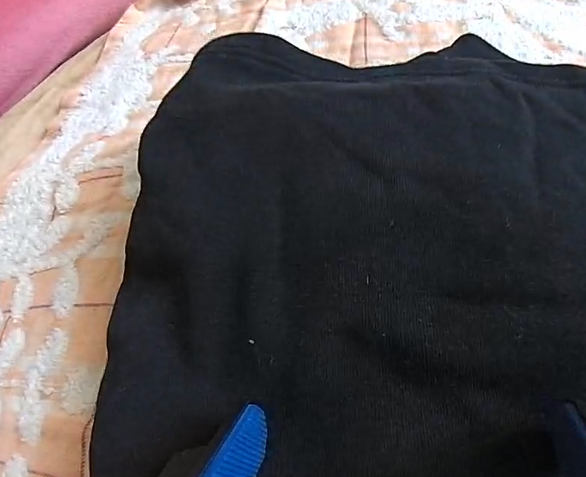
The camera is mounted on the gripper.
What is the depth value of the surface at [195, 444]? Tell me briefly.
11.6 centimetres, roughly.
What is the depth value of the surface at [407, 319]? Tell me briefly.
12.3 centimetres, roughly.
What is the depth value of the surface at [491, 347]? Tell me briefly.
11.5 centimetres, roughly.
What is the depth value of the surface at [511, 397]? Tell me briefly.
10.7 centimetres, roughly.
